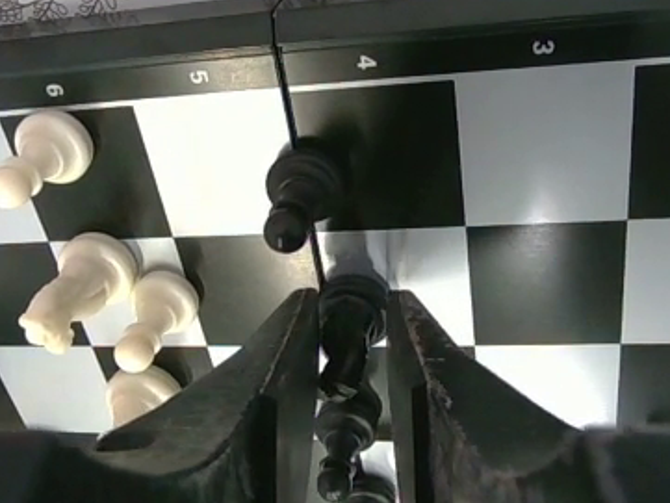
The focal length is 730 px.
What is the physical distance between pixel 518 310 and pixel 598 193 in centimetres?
3.2

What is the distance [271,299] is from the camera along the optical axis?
0.17 metres

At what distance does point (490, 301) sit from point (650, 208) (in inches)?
1.51

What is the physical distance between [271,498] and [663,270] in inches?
3.76

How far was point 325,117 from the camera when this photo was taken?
0.461 feet

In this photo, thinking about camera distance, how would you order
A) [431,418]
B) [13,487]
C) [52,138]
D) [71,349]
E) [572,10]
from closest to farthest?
[13,487] < [431,418] < [572,10] < [52,138] < [71,349]

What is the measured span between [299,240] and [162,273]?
0.05 meters

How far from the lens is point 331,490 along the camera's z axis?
16.6 cm

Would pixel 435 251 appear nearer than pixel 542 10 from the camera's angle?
No

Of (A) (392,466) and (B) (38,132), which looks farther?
(A) (392,466)

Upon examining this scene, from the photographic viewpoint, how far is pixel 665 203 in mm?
137

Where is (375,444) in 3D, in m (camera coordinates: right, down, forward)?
(0.011, 0.049, 0.189)

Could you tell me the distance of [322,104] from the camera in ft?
0.46

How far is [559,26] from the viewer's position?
12.3 centimetres

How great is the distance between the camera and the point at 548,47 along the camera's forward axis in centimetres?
12.5

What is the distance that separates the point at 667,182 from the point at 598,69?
0.088 feet

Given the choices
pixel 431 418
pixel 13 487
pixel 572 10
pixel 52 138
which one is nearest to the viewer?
pixel 13 487

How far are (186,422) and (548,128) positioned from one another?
0.283ft

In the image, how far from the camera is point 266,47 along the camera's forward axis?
5.29 inches

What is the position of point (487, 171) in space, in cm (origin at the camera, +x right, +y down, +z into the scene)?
(3.0, -1.6, 14.0)

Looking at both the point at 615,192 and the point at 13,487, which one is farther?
the point at 615,192

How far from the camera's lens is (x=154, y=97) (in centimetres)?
14.5

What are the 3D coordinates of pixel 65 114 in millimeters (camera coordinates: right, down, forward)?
(-55, -28, 149)
